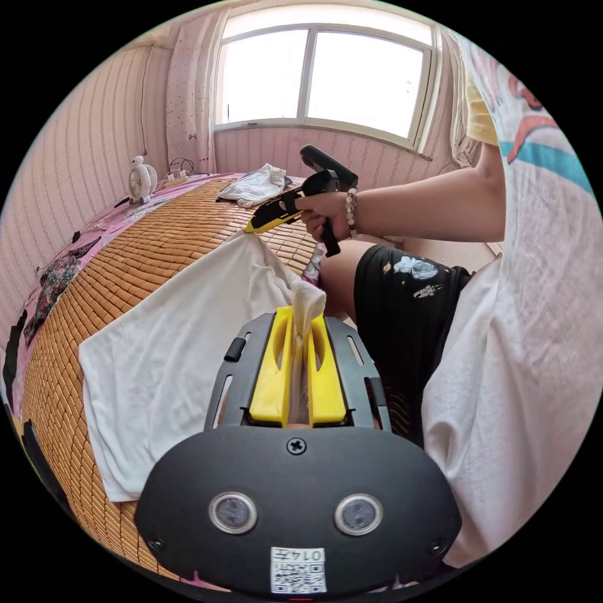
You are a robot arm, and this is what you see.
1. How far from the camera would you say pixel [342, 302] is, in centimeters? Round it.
43
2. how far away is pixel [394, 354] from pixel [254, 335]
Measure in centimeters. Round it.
28
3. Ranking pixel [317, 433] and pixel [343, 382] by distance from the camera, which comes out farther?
pixel [343, 382]
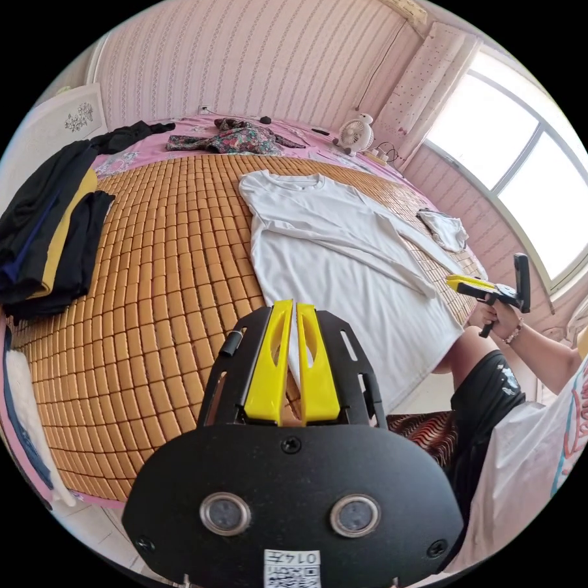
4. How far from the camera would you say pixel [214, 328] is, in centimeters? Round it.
27
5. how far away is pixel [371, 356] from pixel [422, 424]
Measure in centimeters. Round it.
44
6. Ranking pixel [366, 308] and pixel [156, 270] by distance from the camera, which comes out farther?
pixel [366, 308]
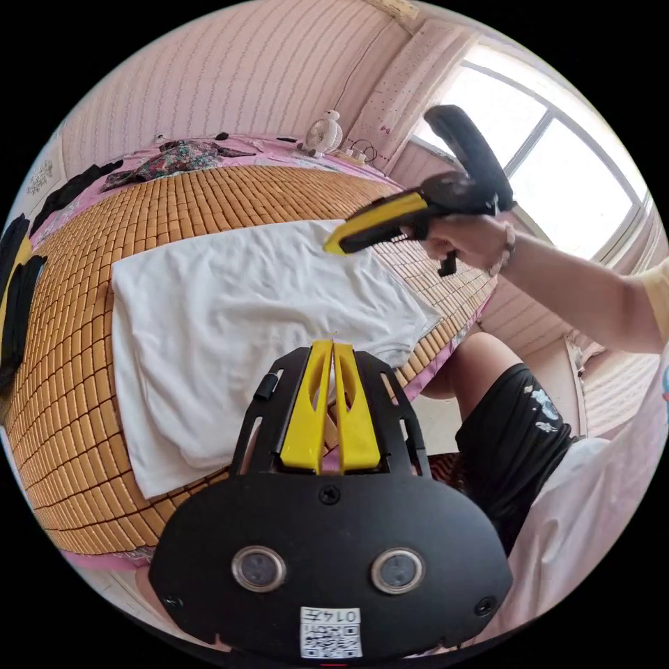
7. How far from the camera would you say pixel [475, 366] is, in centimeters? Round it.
40
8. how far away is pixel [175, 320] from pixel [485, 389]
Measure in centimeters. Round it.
58
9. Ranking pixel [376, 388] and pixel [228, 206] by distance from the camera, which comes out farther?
pixel [228, 206]
